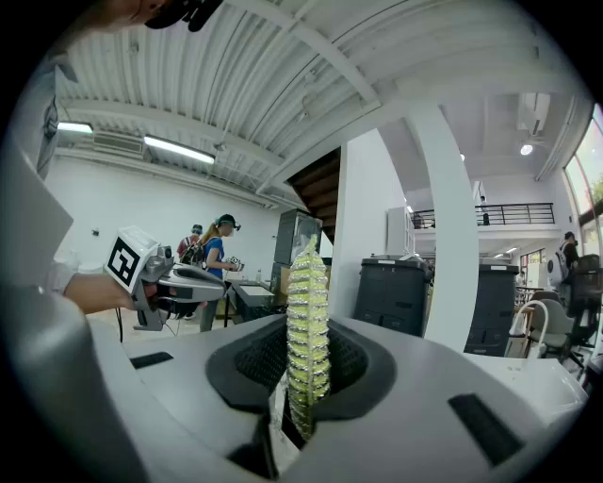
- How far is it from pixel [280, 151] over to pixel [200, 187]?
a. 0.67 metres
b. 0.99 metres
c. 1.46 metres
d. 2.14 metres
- d
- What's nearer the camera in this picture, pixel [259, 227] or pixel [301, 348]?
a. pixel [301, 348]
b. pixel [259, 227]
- a
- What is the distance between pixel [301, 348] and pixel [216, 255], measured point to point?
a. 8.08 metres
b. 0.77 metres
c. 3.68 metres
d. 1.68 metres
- d
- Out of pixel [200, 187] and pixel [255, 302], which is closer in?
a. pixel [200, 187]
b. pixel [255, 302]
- b
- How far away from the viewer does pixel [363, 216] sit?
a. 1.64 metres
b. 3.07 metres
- a
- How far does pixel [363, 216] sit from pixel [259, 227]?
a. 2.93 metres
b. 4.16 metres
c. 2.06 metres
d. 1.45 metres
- a
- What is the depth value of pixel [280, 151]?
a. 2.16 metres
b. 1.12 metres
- a
